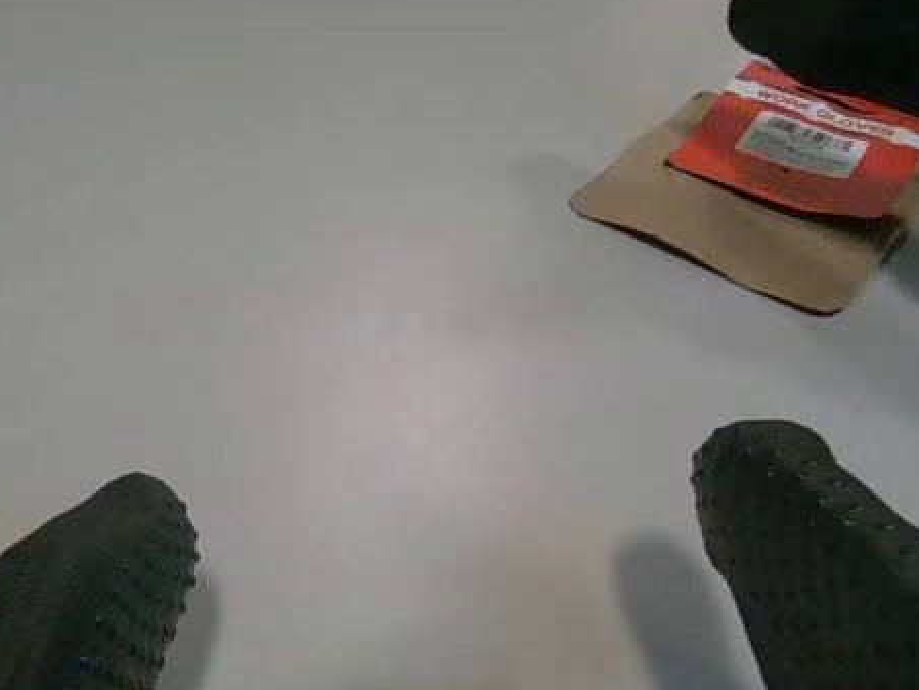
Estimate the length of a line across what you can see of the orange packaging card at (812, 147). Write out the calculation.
Real span ≈ 5.2 cm
Edge pixels: (709, 112), (908, 181)
Span in pixels = √((908 − 709)² + (181 − 112)²) = 211 px
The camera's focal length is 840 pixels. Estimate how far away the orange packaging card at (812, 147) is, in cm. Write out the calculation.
Depth = focal length × real span / span in pixels = 840 × 5.2 / 211 = 20.7 cm
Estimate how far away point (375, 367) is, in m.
0.16
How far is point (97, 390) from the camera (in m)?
0.15
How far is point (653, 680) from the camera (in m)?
0.12
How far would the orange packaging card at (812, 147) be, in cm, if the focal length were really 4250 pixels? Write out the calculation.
Depth = focal length × real span / span in pixels = 4250 × 5.2 / 211 = 104.7 cm
